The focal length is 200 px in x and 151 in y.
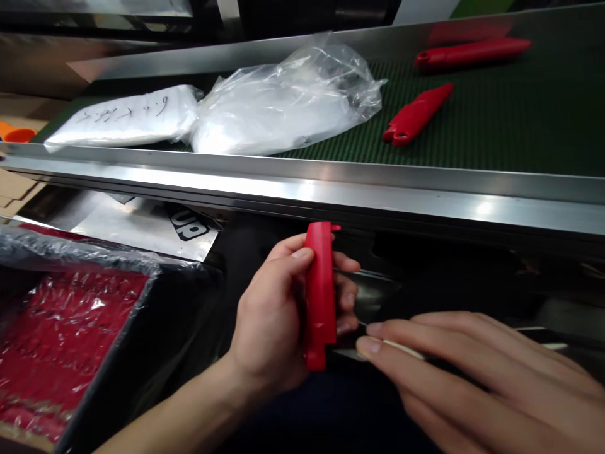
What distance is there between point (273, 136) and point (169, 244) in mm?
435

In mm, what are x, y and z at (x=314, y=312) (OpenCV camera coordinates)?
(8, 76, 135)

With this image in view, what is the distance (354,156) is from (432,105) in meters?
0.108

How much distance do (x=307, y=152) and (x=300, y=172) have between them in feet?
0.197

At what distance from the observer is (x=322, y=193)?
0.231 metres

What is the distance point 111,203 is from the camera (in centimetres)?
53.5

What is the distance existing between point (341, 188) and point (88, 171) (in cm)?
38.9

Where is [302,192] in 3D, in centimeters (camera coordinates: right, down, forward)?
(-0.1, -5.3, 23.4)

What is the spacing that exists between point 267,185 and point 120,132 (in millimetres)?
258

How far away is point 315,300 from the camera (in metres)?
0.137

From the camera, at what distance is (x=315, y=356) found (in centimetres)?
12.3

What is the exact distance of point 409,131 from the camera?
0.767ft

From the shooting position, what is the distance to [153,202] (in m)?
0.528

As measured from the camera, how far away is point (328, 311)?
5.21 inches

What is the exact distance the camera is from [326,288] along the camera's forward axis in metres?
0.137

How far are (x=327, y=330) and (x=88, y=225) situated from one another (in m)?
0.739

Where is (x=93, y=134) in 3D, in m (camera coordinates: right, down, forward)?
(-0.308, -0.181, 0.264)

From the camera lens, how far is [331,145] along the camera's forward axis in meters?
0.272
